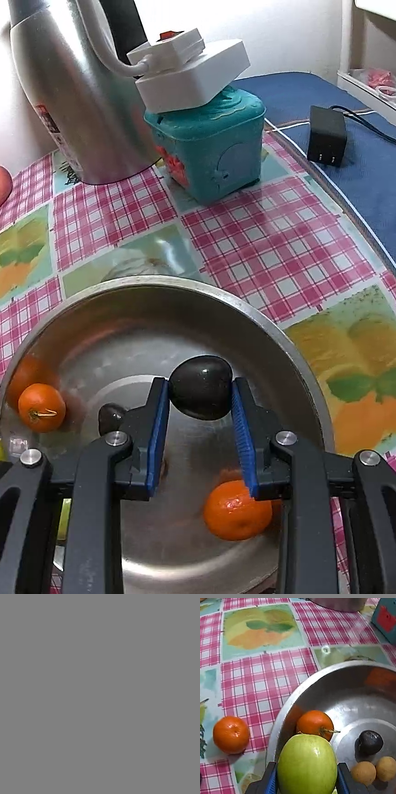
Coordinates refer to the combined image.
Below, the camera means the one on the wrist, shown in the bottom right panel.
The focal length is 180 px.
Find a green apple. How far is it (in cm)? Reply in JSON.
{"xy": [306, 772], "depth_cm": 9.7}
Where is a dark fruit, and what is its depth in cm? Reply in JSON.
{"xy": [371, 742], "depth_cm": 17.3}
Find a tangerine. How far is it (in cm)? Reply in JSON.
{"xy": [231, 735], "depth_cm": 15.1}
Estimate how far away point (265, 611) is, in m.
0.252
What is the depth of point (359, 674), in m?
0.196
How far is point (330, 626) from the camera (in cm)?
25.5
